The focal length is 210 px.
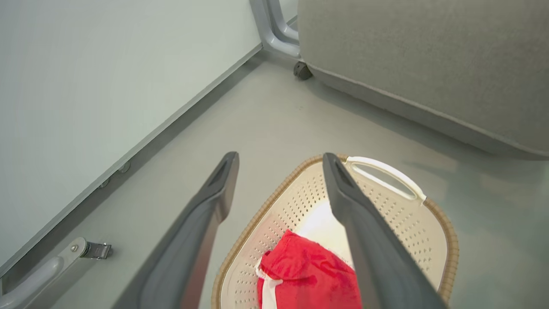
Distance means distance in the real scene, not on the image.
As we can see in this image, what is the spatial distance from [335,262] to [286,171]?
0.754 feet

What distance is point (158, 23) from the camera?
0.461m

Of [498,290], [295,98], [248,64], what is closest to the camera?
[498,290]

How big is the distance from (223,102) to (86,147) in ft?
1.252

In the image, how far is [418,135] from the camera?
1.595 ft

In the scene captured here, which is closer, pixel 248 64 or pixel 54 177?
pixel 54 177

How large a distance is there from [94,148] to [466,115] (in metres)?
0.763

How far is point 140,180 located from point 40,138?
0.238m

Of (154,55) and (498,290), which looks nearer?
(498,290)

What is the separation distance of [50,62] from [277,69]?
0.573 m

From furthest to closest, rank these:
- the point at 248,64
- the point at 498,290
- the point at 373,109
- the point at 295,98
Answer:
the point at 248,64
the point at 295,98
the point at 373,109
the point at 498,290

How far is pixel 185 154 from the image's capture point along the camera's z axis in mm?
607

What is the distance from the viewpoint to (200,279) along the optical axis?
65 millimetres

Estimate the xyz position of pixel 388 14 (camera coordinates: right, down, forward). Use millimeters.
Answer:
(180, -213, 326)

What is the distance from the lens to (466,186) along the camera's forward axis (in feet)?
1.336

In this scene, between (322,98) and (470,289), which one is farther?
(322,98)

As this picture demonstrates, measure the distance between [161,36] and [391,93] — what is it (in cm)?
52.4

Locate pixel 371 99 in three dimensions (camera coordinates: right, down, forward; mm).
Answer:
(223, -113, 486)

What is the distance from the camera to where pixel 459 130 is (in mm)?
383

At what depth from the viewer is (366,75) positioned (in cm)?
43.2

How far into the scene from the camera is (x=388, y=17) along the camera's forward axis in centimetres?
32.9

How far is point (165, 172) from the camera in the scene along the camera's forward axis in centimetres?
58.4

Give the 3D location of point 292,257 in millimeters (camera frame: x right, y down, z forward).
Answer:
(29, 178, 340)
